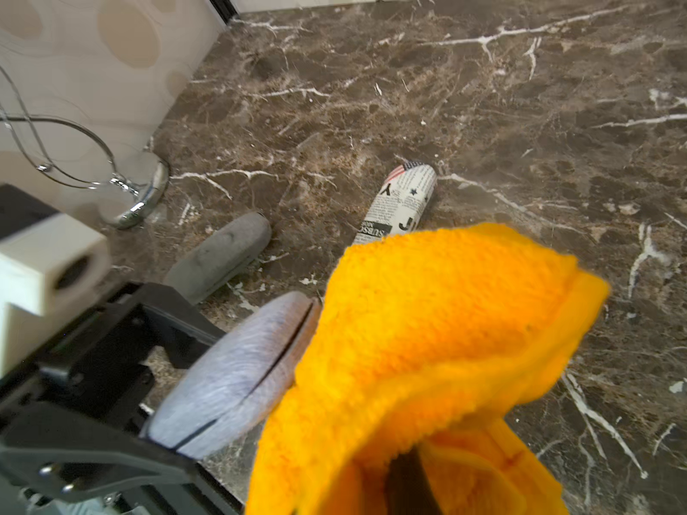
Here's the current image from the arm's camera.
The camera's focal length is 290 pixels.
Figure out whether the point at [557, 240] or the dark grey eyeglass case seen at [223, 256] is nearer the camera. The point at [557, 240]
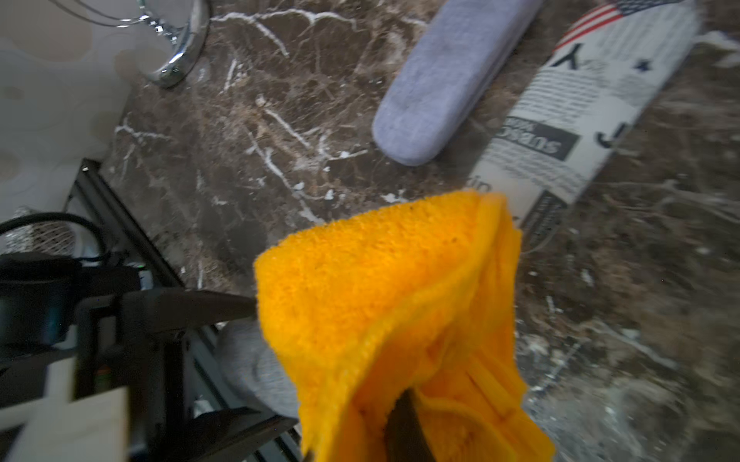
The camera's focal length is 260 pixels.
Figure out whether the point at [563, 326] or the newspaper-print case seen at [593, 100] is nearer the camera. The newspaper-print case seen at [593, 100]
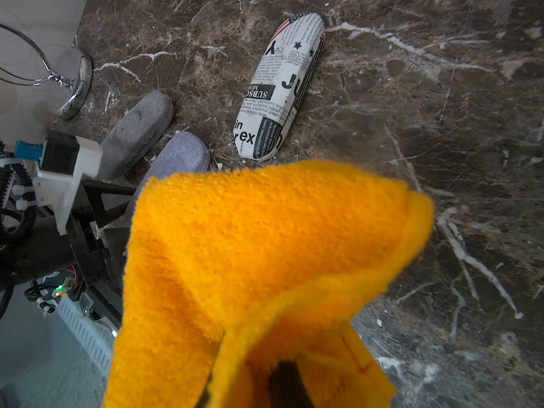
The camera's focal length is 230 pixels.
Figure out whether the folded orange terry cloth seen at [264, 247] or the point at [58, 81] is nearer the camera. The folded orange terry cloth seen at [264, 247]
